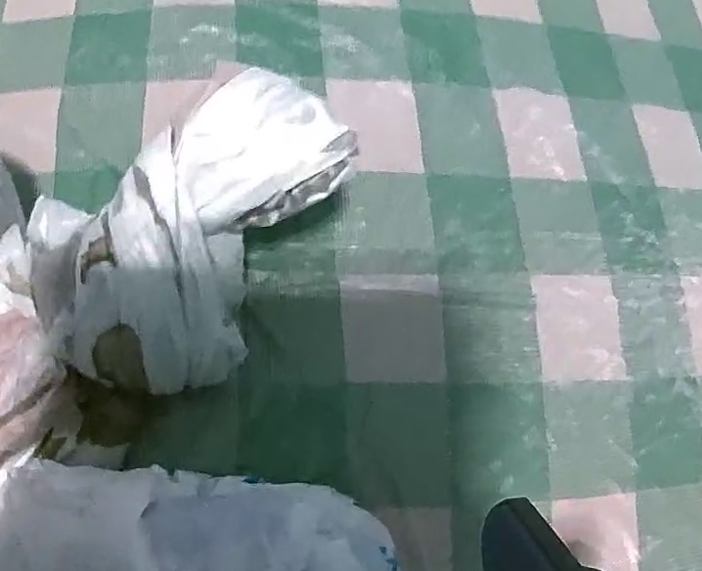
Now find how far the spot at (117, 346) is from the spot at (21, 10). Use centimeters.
15.2 centimeters
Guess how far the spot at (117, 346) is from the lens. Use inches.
4.9 inches
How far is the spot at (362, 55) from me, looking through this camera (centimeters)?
20.0 centimeters
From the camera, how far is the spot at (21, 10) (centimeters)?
18.7 centimeters
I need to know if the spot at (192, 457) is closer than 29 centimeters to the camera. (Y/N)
Y
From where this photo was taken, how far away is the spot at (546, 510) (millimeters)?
155 millimeters
